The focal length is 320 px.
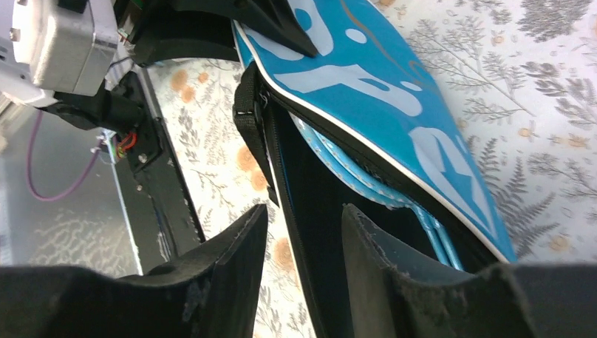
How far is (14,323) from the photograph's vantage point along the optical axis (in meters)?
0.03

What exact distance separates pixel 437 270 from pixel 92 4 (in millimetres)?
158

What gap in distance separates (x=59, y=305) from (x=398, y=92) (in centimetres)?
24.5

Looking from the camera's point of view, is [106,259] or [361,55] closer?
[361,55]

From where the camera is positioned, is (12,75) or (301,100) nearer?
(301,100)

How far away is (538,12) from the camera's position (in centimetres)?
32.6

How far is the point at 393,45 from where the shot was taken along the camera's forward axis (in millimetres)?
320

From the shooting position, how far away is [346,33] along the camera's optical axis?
11.03 inches

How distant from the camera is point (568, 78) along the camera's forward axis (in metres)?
0.30

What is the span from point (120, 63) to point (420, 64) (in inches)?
22.36

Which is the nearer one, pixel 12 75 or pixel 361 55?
pixel 361 55

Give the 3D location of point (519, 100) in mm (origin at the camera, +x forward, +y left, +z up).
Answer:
(318, -225, 70)

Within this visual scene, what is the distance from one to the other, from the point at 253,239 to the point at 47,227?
28.51 inches

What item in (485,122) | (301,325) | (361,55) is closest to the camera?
(361,55)

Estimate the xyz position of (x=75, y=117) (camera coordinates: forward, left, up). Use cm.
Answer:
(46.6, 32.3, 7.4)

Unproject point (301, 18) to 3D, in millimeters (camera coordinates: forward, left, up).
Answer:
(261, -3, 123)

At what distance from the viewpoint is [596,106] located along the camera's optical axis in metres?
0.29

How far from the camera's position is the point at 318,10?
275mm

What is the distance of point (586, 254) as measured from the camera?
272mm

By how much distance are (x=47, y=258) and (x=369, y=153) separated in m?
0.71

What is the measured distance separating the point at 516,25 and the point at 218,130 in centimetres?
40.1

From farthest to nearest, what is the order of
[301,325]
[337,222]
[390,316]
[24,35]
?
[301,325] → [337,222] → [24,35] → [390,316]

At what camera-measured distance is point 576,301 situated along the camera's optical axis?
0.03m
